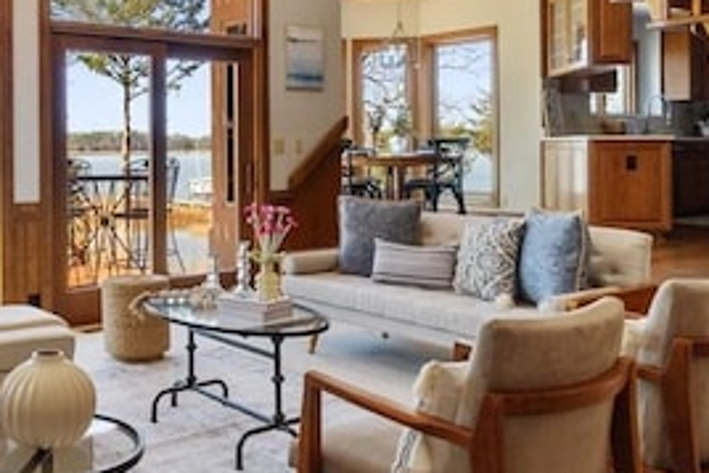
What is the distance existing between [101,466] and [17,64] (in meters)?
3.70

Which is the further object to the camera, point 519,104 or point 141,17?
point 519,104

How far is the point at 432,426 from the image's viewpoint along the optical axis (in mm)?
1952

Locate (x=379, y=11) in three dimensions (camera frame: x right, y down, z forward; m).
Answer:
(0.28, -2.67, 10.17)

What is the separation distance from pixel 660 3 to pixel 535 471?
4.09 metres

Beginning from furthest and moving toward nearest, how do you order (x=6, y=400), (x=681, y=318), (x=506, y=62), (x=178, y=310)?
(x=506, y=62)
(x=178, y=310)
(x=681, y=318)
(x=6, y=400)

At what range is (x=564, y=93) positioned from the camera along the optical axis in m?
9.41

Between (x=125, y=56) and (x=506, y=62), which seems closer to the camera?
(x=125, y=56)

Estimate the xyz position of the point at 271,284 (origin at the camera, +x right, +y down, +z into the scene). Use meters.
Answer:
(-0.38, 0.21, 3.87)

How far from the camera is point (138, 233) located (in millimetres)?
5828

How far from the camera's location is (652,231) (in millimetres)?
8395

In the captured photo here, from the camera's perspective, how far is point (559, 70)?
8927 mm

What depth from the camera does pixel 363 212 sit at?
5.12 m

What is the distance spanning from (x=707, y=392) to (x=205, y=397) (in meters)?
2.23

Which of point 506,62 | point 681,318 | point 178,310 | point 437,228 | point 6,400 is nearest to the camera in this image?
point 6,400

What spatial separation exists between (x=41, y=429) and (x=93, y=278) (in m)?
4.02

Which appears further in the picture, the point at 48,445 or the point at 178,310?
the point at 178,310

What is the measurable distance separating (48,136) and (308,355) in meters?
2.08

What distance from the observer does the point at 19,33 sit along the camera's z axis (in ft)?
15.9

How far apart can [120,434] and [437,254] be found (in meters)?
2.95

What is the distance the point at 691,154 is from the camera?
9984 millimetres

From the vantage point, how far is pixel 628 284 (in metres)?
4.50

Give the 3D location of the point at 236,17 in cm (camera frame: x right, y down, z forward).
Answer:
(-88, -166, 628)
